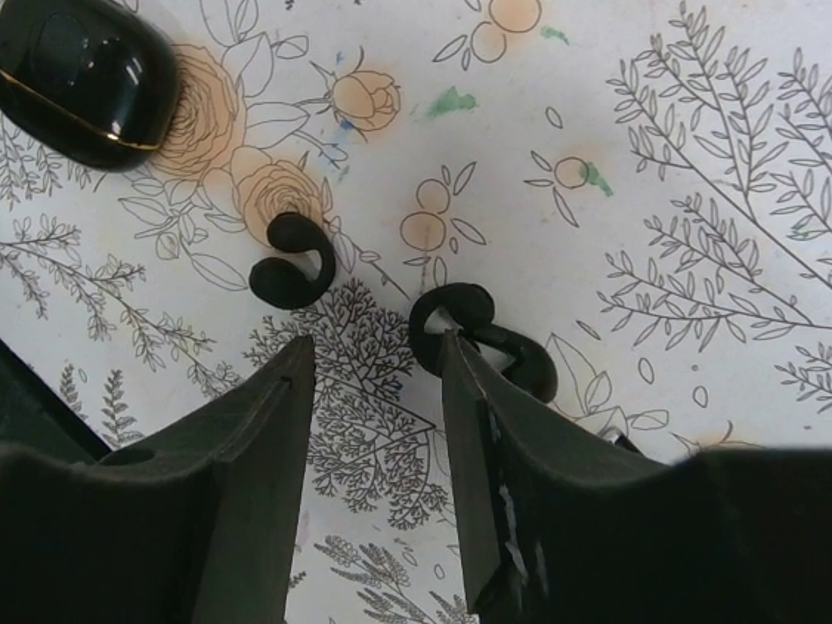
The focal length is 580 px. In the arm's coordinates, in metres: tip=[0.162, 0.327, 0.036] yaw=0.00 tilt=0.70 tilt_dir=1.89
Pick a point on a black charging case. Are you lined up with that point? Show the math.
Black charging case: pixel (82, 73)
Going straight down, the gripper lands at: (398, 325)
Gap right in the image: about -0.080 m
Gap up in the image: about 0.069 m
Image right, in the arm's axes = (cos(yaw), sin(yaw)) = (cos(0.00), sin(0.00)) = (1.000, 0.000)
Image up, in the arm's axes = (-sin(yaw), cos(yaw)) = (0.000, 1.000)
Move = gap right * image right + gap up * image up = -0.080 * (1.000, 0.000) + 0.069 * (0.000, 1.000) = (-0.080, 0.069) m
Target = tip + move = (0.162, 0.327) + (-0.080, 0.069) = (0.082, 0.396) m
Distance to move = sqrt((-0.080)^2 + 0.069^2) = 0.106 m
Lined up (within 0.02 m)? 0.106 >= 0.02, so no
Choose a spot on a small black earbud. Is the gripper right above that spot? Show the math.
Small black earbud: pixel (280, 283)
Going straight down, the gripper lands at: (398, 325)
Gap right in the image: about -0.032 m
Gap up in the image: about 0.013 m
Image right, in the arm's axes = (cos(yaw), sin(yaw)) = (cos(0.00), sin(0.00)) = (1.000, 0.000)
Image up, in the arm's axes = (-sin(yaw), cos(yaw)) = (0.000, 1.000)
Move = gap right * image right + gap up * image up = -0.032 * (1.000, 0.000) + 0.013 * (0.000, 1.000) = (-0.032, 0.013) m
Target = tip + move = (0.162, 0.327) + (-0.032, 0.013) = (0.130, 0.340) m
Distance to move = sqrt((-0.032)^2 + 0.013^2) = 0.035 m
Lined up (within 0.02 m)? 0.035 >= 0.02, so no
